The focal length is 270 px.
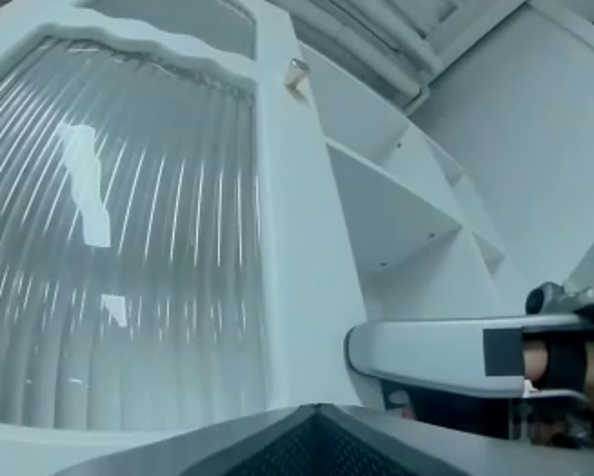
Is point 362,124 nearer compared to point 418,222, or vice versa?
point 418,222

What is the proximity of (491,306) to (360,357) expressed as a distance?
0.41 m

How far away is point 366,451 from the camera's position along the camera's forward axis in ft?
0.21

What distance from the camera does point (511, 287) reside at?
1.934 ft

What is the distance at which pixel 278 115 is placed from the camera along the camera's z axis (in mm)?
208

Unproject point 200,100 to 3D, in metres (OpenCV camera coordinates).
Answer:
(-0.071, -0.102, 0.190)

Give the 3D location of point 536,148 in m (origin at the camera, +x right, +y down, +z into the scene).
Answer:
(0.932, -0.383, 0.854)

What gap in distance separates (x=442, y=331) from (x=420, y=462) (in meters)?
0.06

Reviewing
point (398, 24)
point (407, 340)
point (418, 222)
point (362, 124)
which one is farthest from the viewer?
point (398, 24)

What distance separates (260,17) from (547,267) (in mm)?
1085

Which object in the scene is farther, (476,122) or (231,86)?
(476,122)

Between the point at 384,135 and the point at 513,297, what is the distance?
535 mm

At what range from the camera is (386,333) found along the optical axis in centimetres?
11.6

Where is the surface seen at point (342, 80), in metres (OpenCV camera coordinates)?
(0.093, -0.336, 0.547)

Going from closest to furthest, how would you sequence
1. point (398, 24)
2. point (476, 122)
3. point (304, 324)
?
point (304, 324), point (398, 24), point (476, 122)

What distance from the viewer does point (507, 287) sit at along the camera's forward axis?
1.950ft

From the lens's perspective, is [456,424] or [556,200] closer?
[456,424]

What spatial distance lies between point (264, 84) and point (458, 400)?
267 mm

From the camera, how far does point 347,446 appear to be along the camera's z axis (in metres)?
0.07

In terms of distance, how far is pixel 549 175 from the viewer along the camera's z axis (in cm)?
79.8

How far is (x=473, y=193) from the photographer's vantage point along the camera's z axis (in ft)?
2.47

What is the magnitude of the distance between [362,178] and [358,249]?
0.19 metres

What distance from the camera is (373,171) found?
0.35 metres
